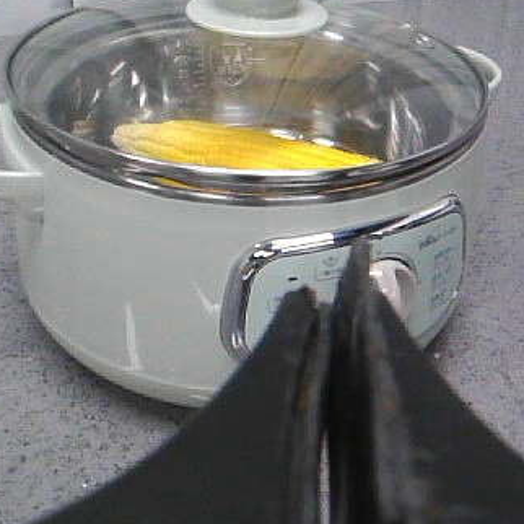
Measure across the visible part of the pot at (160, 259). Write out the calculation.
Real size ≈ 28.0 cm
Opposite edges: (21, 268), (500, 77)
Size in the image = sqrt((500 - 21)^2 + (268 - 77)^2) = 516 px
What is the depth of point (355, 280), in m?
0.116
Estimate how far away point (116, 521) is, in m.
0.057
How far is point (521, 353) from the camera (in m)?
0.445
